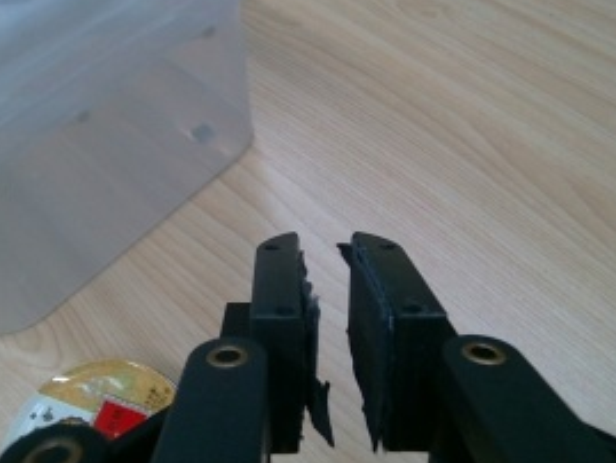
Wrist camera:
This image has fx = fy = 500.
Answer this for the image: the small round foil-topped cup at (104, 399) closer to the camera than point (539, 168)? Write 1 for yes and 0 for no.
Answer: 1
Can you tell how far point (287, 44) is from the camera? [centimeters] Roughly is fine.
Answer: 31 cm
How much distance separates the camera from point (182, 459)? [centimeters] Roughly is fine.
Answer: 5 cm
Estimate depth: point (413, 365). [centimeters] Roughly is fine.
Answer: 8 cm
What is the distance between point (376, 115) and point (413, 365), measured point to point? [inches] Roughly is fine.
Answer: 9 in
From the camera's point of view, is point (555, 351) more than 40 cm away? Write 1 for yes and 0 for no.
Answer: 0
